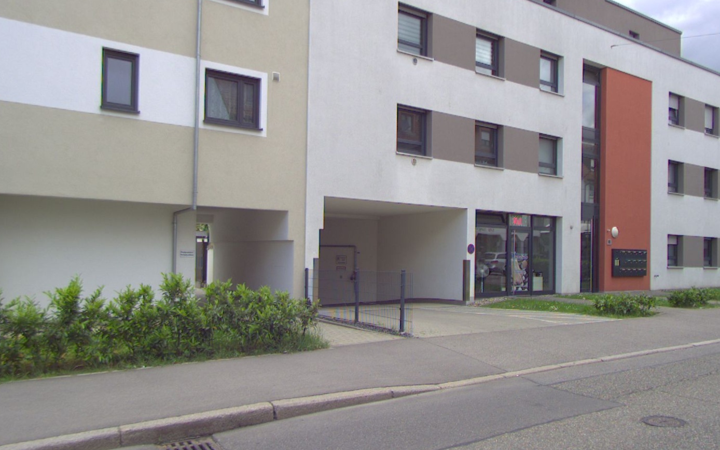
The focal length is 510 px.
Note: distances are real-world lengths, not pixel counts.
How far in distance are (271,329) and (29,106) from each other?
6.62 meters

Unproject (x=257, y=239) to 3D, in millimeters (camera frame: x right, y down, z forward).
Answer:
(-3001, 401, 14736)

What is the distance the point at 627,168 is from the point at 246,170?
634 inches

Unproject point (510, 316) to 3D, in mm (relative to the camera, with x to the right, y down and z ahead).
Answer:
(3198, 1895, 11117)

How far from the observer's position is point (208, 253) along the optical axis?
21450 mm

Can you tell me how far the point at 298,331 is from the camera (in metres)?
7.72

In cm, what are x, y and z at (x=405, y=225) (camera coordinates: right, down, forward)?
(162, 4, 1852)

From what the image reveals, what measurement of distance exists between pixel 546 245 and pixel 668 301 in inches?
212

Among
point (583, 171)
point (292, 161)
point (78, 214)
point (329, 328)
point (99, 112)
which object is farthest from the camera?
point (583, 171)

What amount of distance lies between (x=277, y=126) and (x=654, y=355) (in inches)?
353

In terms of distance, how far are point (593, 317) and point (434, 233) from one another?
6.46 metres

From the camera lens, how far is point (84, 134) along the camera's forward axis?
10036 mm

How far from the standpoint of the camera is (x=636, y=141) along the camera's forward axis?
2150cm

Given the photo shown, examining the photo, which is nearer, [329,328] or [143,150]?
[329,328]

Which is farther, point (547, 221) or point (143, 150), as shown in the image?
point (547, 221)

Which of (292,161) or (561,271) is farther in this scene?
(561,271)

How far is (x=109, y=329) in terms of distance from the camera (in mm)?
6014

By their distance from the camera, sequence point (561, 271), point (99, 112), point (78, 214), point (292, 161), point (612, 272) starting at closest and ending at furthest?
1. point (99, 112)
2. point (78, 214)
3. point (292, 161)
4. point (561, 271)
5. point (612, 272)

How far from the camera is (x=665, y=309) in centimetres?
1261

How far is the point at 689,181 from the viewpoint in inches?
933

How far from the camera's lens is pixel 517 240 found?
20.5 m

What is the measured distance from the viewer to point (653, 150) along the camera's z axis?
2216cm

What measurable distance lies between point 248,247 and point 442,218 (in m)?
6.29
